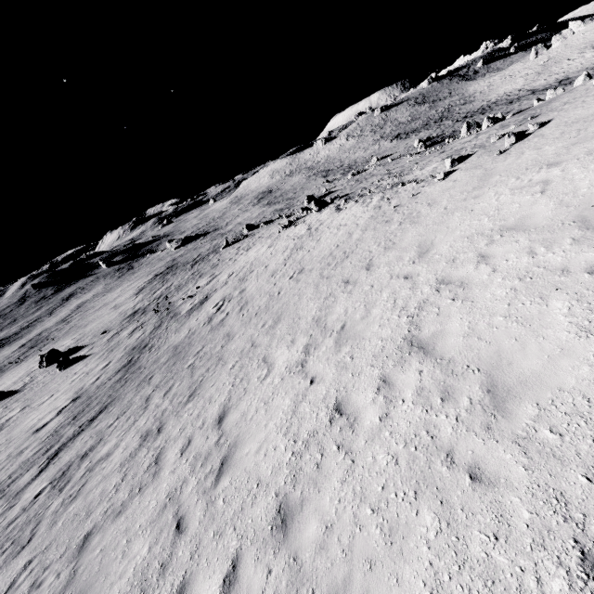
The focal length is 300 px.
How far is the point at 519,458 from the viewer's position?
3.85 m

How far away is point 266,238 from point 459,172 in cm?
2141

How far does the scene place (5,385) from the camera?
2906cm

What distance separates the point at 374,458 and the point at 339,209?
70.9 feet

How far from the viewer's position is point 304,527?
15.7 ft

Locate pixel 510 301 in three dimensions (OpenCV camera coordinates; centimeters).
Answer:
(422, 8, 589)

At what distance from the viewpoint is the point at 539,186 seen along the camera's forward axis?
8211 millimetres

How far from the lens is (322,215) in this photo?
85.1 feet

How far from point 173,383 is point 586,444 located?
12.3 metres

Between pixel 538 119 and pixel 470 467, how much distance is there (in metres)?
15.6

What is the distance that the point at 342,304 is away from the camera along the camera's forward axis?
32.4ft

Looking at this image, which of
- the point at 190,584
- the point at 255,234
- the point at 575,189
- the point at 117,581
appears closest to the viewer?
the point at 190,584

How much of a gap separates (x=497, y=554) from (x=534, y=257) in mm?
5584

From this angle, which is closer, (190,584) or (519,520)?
(519,520)

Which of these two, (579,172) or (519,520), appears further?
(579,172)

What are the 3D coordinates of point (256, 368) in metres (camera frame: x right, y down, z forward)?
(-1.34, 2.35, 9.84)

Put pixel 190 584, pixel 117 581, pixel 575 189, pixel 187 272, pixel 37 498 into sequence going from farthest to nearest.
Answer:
pixel 187 272
pixel 37 498
pixel 575 189
pixel 117 581
pixel 190 584

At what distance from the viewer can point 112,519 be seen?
293 inches

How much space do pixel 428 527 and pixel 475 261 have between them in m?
6.05

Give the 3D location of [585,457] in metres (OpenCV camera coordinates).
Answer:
(3.38, 1.88, 3.48)

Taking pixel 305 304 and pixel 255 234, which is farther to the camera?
pixel 255 234

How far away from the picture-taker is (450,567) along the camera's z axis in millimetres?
3436

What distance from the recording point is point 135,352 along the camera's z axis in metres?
18.5
